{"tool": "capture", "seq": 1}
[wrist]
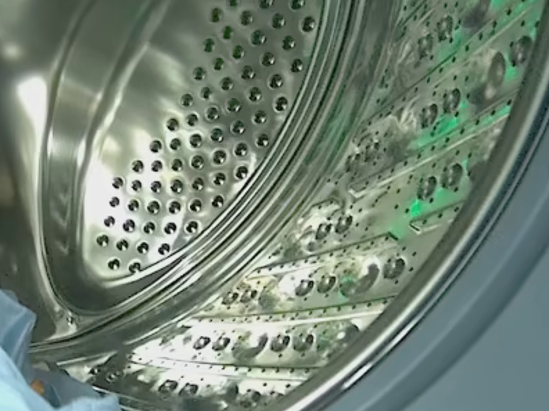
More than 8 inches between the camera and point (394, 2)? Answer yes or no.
yes

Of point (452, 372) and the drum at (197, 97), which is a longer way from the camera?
the drum at (197, 97)

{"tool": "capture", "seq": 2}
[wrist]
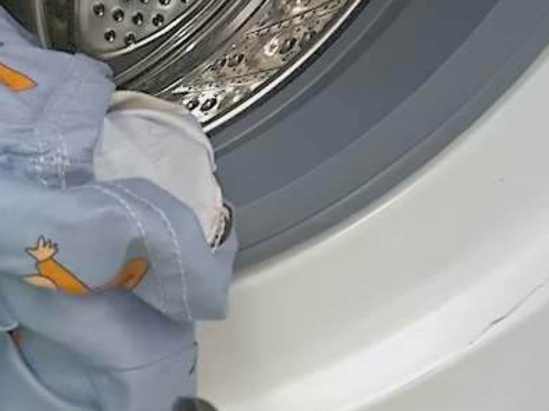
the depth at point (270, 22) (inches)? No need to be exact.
21 inches

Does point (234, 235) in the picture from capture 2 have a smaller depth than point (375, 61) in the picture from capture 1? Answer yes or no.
yes

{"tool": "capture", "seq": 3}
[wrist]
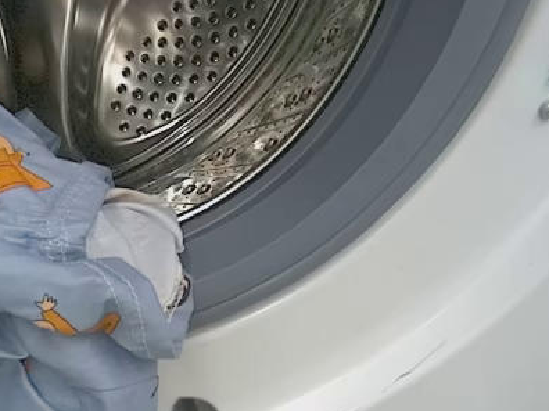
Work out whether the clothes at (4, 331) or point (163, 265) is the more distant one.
point (163, 265)

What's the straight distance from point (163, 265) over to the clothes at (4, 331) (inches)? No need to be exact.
3 inches

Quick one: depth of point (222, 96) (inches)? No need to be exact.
26 inches

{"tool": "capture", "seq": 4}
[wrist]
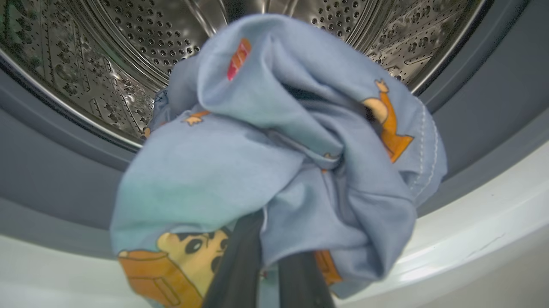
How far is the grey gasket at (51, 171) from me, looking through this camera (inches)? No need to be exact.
4 inches

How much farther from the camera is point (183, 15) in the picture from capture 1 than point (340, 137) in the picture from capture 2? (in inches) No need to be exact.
8 inches

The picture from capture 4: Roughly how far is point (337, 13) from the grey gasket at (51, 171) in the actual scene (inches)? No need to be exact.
17 inches

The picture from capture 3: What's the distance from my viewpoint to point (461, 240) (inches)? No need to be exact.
14 inches

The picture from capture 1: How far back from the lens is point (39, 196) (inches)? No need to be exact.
18 inches

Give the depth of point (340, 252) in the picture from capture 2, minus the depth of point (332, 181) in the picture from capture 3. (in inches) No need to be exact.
-2 inches

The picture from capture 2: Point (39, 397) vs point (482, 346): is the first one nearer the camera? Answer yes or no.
yes

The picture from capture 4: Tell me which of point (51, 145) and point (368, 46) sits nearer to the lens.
point (51, 145)

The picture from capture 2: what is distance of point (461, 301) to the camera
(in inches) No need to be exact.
12 inches

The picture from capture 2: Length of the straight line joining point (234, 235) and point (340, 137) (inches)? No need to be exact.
2 inches

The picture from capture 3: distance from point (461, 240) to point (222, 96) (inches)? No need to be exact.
14 inches

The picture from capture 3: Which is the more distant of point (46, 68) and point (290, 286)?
point (46, 68)

